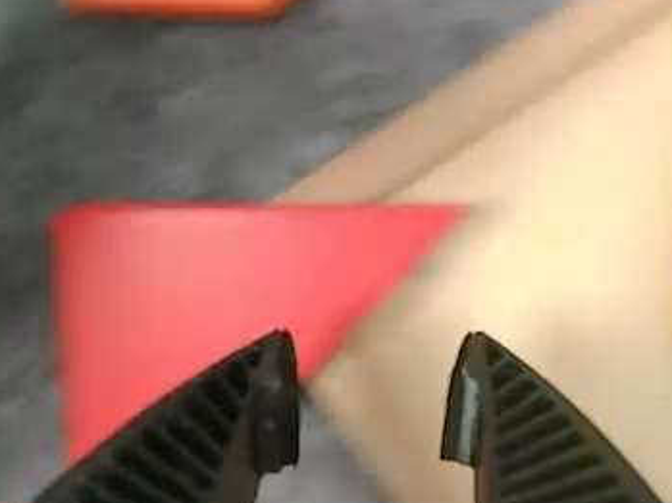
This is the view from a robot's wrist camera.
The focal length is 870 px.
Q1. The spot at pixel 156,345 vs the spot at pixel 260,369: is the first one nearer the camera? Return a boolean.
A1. false

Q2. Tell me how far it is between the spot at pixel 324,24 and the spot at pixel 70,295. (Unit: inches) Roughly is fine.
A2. 3 inches

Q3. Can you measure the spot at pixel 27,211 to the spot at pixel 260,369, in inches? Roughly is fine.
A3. 3 inches

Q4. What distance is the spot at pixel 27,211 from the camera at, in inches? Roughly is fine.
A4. 6 inches

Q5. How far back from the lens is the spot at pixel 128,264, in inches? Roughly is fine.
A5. 6 inches

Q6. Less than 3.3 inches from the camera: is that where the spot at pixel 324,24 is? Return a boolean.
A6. false

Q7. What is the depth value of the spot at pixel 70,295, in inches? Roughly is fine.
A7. 6 inches

